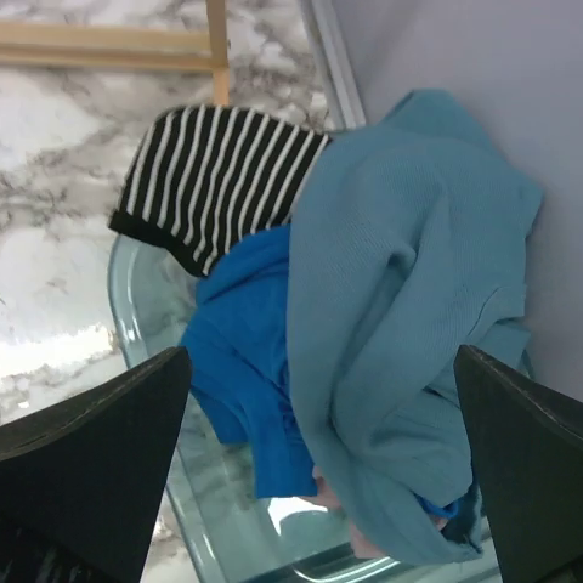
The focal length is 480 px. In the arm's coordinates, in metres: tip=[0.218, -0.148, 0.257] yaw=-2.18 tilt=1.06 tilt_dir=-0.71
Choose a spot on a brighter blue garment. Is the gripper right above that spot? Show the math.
Brighter blue garment: at (245, 352)
Where the gripper would land: (296, 365)
Offset right in the image ≈ -0.025 m
Offset up in the image ≈ 0.010 m
Image right, in the arm's axes = (cos(yaw), sin(yaw)) = (cos(-2.18), sin(-2.18)) = (-0.572, -0.820)
Image up, in the arm's axes = (-sin(yaw), cos(yaw)) = (0.820, -0.572)
Move = offset right × image right + offset up × image up = -0.025 × (-0.572, -0.820) + 0.010 × (0.820, -0.572) = (0.022, 0.015) m
Target = tip + move = (0.218, -0.148) + (0.022, 0.015) = (0.240, -0.133) m
Length of the move = √(0.022² + 0.015²) = 0.027 m
Lined up (within 0.02 m)? 0.027 ≥ 0.02, so no
